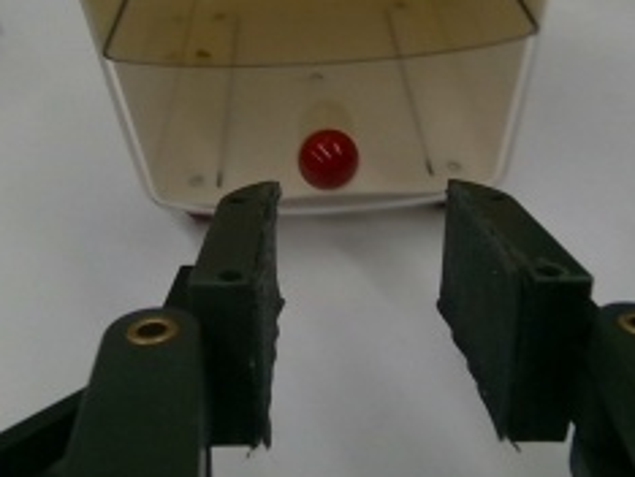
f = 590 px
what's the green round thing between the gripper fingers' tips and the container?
it's red, not green

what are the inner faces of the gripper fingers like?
they look rough, with jagged, uneven edges.

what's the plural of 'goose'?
the plural of 'goose' is 'geese'.

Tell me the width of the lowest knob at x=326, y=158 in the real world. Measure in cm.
1.6

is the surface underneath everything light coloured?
yes, it's a pale whitish-grey surface.

